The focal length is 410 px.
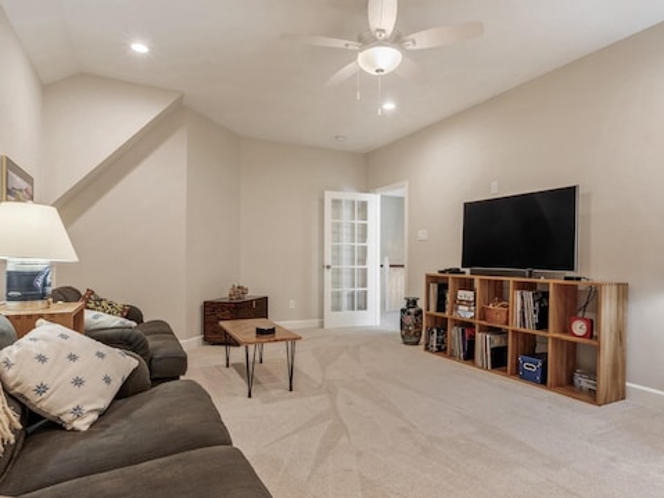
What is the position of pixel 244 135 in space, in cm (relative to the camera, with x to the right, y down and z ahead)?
(-118, -154, 560)

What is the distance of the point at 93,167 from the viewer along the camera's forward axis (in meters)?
3.80

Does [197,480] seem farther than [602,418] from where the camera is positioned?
No

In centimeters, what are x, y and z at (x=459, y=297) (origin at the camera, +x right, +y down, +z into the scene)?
(131, 50, 415)

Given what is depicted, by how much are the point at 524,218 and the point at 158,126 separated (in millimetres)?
3766

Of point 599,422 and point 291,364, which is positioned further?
point 291,364

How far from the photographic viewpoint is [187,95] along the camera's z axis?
165 inches

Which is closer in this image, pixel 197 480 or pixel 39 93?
pixel 197 480

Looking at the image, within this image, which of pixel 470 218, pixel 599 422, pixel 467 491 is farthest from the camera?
pixel 470 218

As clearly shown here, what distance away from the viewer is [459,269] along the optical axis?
4.38 metres

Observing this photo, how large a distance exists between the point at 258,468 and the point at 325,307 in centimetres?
390

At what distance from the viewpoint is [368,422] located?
8.42 ft

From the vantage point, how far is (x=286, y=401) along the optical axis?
2.93m

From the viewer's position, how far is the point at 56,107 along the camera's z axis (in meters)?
3.68

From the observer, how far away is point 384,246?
8.81m

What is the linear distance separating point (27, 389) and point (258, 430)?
4.31 ft

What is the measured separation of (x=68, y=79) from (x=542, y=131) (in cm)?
425

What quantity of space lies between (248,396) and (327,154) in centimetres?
410

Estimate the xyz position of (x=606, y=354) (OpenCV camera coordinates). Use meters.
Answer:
(1.96, 0.75, 2.87)

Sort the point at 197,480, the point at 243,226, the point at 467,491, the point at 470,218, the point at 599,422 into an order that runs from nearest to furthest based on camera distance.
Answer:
the point at 197,480 → the point at 467,491 → the point at 599,422 → the point at 470,218 → the point at 243,226

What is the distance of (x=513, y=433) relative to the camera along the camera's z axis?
2.39m

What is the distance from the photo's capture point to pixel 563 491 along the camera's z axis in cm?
180

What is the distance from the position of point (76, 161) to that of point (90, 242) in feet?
2.69
